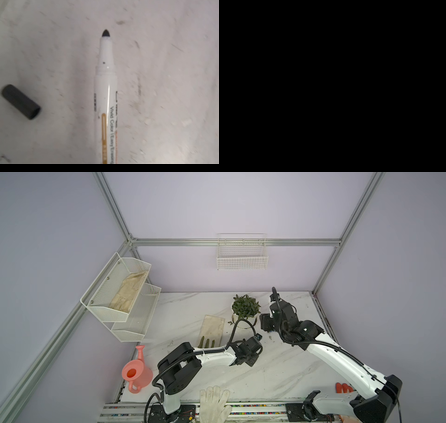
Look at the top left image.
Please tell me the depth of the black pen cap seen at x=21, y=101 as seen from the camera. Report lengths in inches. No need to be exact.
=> 5 in
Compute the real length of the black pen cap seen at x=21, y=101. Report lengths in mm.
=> 36 mm
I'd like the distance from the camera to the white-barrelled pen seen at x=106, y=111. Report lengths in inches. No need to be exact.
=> 3 in
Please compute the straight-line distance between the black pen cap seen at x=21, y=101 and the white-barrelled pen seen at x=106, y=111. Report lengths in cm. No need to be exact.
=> 9 cm
